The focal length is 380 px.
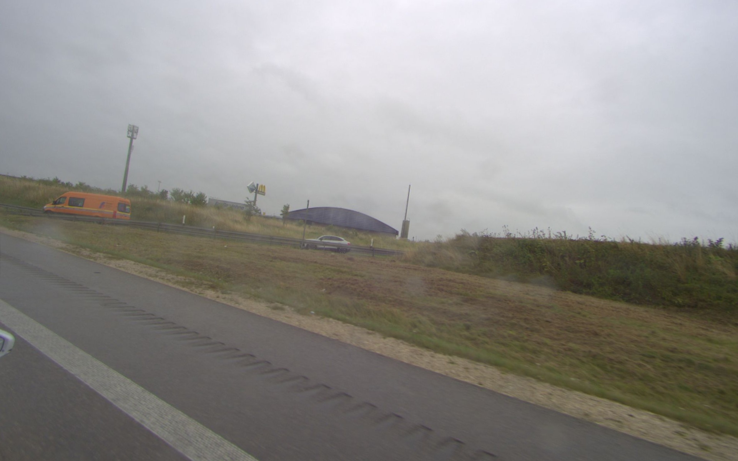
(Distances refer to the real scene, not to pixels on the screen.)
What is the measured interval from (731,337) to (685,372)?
705cm

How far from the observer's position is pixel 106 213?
32066mm

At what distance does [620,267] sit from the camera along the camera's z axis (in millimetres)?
20632

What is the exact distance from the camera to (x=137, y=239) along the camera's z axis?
19305mm

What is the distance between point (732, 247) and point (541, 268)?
963 centimetres

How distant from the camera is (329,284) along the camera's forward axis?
1172 cm

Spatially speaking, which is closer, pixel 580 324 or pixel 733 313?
pixel 580 324

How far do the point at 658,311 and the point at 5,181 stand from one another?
71971 millimetres

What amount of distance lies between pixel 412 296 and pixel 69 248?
447 inches

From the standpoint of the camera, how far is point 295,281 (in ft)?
39.2

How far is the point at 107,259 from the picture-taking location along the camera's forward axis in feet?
36.1

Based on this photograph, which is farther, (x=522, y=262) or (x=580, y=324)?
(x=522, y=262)

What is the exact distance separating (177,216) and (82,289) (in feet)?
128

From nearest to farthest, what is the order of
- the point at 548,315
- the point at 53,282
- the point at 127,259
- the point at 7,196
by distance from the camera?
the point at 53,282 < the point at 548,315 < the point at 127,259 < the point at 7,196

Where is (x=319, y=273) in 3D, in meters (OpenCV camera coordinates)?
(-1.84, 1.12, 13.58)

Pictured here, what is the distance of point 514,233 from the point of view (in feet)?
83.2

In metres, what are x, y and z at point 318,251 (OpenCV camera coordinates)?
(-3.75, 0.69, 27.03)

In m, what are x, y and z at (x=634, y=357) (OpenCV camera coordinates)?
(5.05, 2.14, 7.24)

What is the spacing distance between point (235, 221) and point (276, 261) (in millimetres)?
36352

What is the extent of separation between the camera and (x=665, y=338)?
8696 millimetres

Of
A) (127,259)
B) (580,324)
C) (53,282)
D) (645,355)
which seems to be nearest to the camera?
(53,282)

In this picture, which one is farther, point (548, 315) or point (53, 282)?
point (548, 315)

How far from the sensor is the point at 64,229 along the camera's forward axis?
2133 cm
